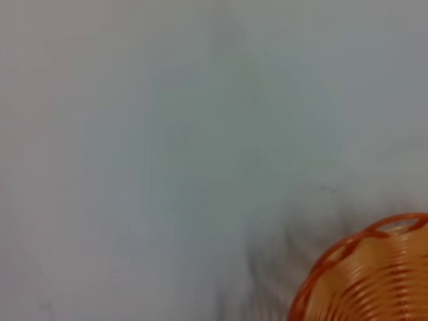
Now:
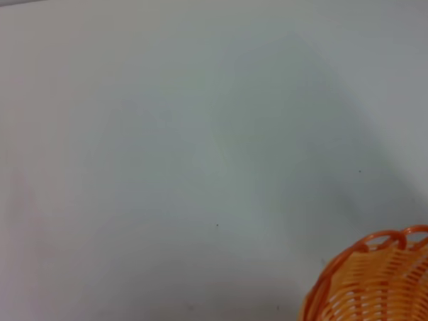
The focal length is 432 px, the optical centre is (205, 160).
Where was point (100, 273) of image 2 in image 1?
[317, 146]
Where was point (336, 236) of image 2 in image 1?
out of view
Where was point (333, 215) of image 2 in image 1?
out of view
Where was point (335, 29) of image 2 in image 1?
out of view
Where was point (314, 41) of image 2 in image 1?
out of view
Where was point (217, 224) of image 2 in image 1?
out of view
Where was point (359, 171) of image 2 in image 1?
out of view
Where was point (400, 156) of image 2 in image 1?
out of view
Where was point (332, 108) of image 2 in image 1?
out of view
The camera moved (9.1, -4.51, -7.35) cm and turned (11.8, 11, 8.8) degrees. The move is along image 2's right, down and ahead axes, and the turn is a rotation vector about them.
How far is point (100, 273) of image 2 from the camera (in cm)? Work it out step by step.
Match in image 1: (317, 146)
Lens distortion: small
With the camera's turn undone = (317, 146) rotated by (-11.8, -11, -8.8) degrees = (236, 224)
Parallax in x = 236 − 100 = 136 px
Pixels from centre = 236 − 205 = 31 px
Depth = (focal length × move right − pixels from centre × move ahead) / parallax = (432 × 9.1 − 31 × (-7.35)) / 136 = (3931.2 − (-227.85)) / 136 = 4159.05 / 136 = 30.6 cm
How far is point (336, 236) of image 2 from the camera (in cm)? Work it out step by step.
Match in image 1: out of view, so can't triangulate
Estimated depth ≈ 33.9 cm
